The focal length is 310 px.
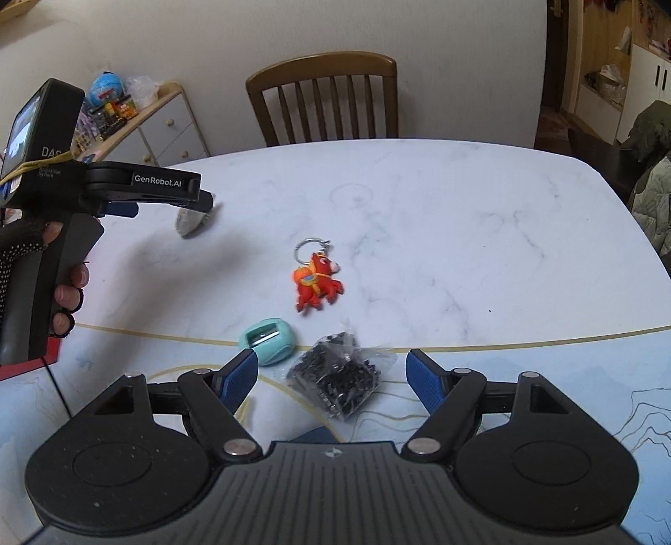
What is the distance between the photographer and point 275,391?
20.3 centimetres

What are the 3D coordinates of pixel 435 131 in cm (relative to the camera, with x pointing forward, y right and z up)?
(100.3, 37.5, 54.1)

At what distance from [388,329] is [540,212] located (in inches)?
8.26

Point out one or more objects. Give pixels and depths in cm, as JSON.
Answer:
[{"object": "red horse keychain", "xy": [317, 283], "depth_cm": 23.9}, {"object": "teal pencil sharpener", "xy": [266, 342], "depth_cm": 20.7}, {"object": "pale blue mat", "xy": [583, 381], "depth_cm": 16.1}]

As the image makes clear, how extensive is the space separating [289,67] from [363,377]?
3.062 ft

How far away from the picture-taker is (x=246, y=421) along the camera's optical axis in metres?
0.191

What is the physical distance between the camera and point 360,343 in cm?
21.6

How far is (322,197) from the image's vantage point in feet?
1.080

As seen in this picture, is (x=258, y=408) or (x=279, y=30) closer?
(x=258, y=408)

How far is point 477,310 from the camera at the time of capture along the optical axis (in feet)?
0.707

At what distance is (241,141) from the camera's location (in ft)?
3.628

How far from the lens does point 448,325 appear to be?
0.699ft

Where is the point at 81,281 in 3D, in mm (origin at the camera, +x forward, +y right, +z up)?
(180, -188, -1)

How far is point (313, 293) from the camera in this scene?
23.9 cm

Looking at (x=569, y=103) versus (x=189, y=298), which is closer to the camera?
(x=189, y=298)

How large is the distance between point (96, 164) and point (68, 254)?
0.227 ft

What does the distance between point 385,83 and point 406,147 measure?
1.804 feet

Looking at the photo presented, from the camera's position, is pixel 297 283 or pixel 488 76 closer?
pixel 297 283
